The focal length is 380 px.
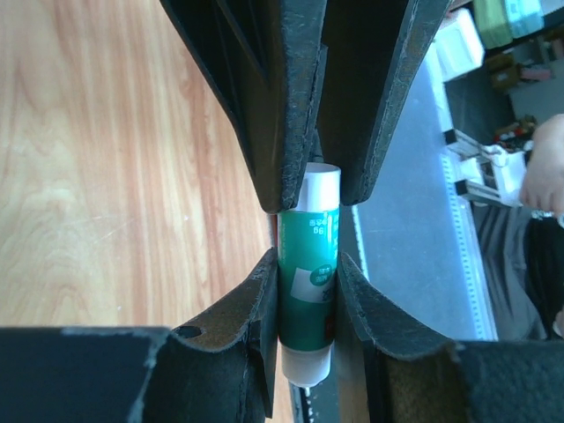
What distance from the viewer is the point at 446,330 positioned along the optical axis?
0.573m

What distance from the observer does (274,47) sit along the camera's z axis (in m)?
0.084

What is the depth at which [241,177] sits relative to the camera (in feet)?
1.119

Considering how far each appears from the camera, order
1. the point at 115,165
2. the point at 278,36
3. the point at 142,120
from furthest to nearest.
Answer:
the point at 142,120 → the point at 115,165 → the point at 278,36

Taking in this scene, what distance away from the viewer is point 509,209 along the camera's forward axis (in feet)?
3.477

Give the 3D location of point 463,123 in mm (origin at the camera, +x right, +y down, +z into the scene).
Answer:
(1987, -958, 4008)

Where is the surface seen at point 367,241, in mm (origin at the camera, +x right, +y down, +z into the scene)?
(105, 37, 461)

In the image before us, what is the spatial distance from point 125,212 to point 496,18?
14.473 feet

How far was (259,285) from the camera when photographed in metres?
0.106

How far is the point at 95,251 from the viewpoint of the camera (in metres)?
0.240

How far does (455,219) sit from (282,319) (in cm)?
67.4

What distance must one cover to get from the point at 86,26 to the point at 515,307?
1.088 m

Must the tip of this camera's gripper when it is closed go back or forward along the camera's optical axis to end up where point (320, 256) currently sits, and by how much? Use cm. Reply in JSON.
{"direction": "back", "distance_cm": 3.4}

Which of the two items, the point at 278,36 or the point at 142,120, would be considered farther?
the point at 142,120

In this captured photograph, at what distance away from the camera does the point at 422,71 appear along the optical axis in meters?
0.759

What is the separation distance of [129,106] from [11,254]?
0.406 feet

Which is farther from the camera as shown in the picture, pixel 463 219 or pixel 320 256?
pixel 463 219

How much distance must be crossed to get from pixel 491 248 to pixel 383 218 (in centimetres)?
64.7

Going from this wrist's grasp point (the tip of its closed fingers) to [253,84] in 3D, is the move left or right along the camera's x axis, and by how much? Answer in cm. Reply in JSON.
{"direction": "left", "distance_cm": 1.8}

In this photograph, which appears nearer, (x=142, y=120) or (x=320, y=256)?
(x=320, y=256)

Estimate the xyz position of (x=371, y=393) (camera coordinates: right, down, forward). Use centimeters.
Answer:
(1.4, 2.9, 6.0)

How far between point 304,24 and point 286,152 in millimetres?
30

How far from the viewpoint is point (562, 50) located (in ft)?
14.964

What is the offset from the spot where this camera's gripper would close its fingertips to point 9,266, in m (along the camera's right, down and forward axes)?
(-0.153, 0.010, 0.060)

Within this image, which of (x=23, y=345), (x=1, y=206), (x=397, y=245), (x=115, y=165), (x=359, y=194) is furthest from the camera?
(x=397, y=245)

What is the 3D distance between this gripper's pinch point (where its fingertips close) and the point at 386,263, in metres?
0.361

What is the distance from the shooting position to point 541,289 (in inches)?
38.71
